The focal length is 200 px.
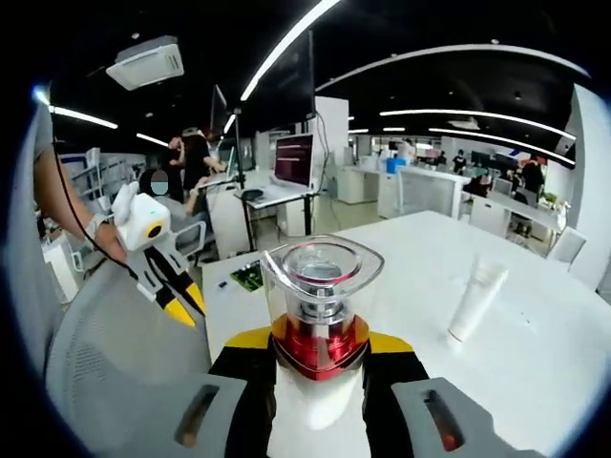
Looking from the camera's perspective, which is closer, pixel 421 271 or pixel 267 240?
pixel 421 271

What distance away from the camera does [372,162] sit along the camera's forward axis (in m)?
3.297

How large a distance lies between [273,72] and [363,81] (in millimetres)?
3924

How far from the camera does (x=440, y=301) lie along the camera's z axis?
0.383 metres

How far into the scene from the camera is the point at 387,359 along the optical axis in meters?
0.075

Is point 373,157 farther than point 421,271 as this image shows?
Yes

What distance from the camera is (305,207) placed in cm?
101.8

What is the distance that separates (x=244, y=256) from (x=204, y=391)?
580mm

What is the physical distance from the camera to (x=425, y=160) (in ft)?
15.738

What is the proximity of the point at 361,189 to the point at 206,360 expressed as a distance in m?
4.035

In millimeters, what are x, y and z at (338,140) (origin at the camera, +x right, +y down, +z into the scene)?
(512, -2482, 4637)

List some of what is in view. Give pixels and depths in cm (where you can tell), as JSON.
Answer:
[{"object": "clear cap", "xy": [321, 272]}, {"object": "white tube", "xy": [474, 299], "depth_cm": 21.8}]

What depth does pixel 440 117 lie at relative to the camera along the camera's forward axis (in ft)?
13.551

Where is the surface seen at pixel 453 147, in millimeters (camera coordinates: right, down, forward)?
(3778, -2565, 4264)

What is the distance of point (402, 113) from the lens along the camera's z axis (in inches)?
175.89

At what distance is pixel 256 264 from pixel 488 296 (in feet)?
1.755

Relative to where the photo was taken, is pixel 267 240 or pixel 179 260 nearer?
pixel 179 260

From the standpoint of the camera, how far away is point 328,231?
2720mm
